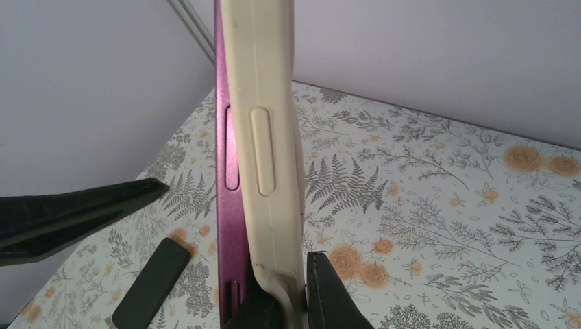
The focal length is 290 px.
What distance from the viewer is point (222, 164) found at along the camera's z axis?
0.06m

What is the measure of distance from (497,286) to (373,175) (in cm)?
19.5

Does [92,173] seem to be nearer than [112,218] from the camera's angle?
No

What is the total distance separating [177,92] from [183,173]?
0.23 m

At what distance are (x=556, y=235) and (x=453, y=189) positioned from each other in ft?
0.36

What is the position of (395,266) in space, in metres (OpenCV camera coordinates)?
(0.128, 0.122, 0.360)

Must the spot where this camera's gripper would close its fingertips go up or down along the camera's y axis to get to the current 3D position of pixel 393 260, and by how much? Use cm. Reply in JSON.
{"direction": "down", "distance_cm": 8.1}

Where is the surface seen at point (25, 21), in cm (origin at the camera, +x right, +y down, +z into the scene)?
(-41.7, -22.8, 45.8)

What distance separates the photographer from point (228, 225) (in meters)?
0.07

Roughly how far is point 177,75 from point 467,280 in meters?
0.67

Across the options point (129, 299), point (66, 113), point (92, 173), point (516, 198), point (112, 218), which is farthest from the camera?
point (92, 173)

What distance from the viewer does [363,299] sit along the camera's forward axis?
1.159ft

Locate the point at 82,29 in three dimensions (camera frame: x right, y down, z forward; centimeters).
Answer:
(-36.9, -24.3, 51.3)

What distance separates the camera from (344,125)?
50.2cm

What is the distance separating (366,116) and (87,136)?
54.0 centimetres

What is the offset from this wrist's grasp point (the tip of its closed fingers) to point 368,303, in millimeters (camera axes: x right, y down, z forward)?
(89, 129, 254)

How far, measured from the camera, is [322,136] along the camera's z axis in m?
0.51

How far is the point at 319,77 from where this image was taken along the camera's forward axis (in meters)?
0.56

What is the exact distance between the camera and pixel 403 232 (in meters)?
0.38

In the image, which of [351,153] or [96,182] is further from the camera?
[96,182]

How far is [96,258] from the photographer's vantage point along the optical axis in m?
0.54

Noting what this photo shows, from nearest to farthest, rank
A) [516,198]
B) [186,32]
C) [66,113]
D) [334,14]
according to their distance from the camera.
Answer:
[516,198]
[334,14]
[66,113]
[186,32]

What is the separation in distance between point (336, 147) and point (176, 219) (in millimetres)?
308

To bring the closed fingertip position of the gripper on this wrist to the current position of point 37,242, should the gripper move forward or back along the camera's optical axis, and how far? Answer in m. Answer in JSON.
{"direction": "forward", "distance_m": 0.027}

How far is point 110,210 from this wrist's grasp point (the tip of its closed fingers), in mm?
76

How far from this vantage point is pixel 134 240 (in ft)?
1.74

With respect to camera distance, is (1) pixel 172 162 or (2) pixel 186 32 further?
(2) pixel 186 32
